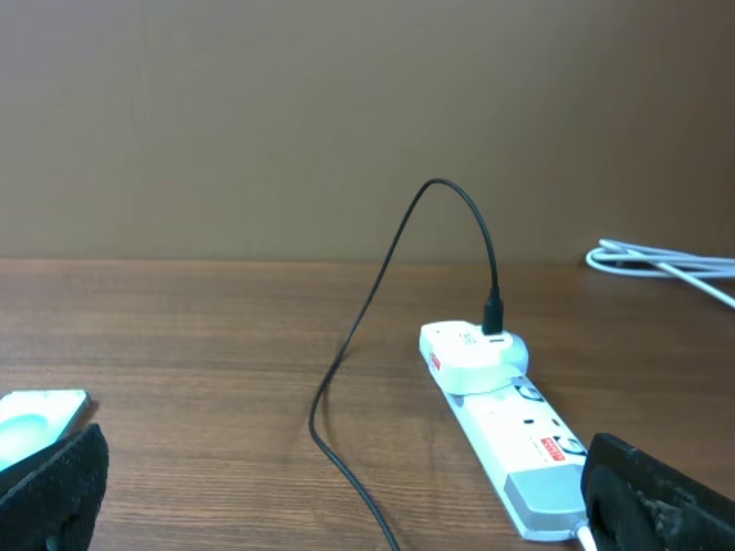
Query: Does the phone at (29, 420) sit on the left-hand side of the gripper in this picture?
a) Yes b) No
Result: a) Yes
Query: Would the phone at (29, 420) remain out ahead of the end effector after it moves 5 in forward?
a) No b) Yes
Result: b) Yes
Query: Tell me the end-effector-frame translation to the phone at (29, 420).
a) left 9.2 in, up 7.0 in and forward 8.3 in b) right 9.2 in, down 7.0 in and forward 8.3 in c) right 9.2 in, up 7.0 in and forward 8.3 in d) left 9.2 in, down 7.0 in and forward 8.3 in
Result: d) left 9.2 in, down 7.0 in and forward 8.3 in
